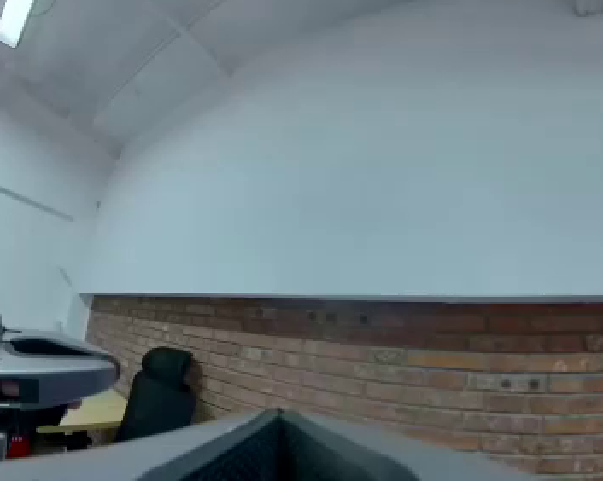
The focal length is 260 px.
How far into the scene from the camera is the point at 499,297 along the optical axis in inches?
22.29

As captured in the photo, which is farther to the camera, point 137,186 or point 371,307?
point 137,186

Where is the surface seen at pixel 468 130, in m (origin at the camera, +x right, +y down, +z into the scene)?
(0.542, -0.378, 0.764)

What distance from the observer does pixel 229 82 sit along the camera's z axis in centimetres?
165.4

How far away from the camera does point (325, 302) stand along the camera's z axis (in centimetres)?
90.8

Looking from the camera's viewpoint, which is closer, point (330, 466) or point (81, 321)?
point (330, 466)

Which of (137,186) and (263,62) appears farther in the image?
(137,186)

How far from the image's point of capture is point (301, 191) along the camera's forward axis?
3.168 ft

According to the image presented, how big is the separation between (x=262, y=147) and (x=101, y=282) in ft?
4.92

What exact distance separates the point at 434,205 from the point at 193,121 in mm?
1631

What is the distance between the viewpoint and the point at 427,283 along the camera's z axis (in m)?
0.64

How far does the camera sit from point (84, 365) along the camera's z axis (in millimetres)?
140

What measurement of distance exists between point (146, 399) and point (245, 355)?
0.56 meters

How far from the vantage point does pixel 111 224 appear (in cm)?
180.3

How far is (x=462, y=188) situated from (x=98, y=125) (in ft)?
9.66

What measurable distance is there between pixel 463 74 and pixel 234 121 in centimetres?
111.2

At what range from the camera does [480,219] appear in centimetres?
64.6

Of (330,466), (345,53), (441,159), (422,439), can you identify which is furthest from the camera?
(345,53)

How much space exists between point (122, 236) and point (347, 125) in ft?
5.28

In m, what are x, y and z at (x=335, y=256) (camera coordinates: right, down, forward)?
(0.106, 0.049, 0.800)

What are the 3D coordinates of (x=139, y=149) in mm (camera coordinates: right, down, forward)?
(-1418, -863, 2070)

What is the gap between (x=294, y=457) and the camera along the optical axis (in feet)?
0.27

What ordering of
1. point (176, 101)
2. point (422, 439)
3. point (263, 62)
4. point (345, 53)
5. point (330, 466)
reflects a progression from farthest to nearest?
point (176, 101) > point (263, 62) > point (345, 53) > point (422, 439) > point (330, 466)
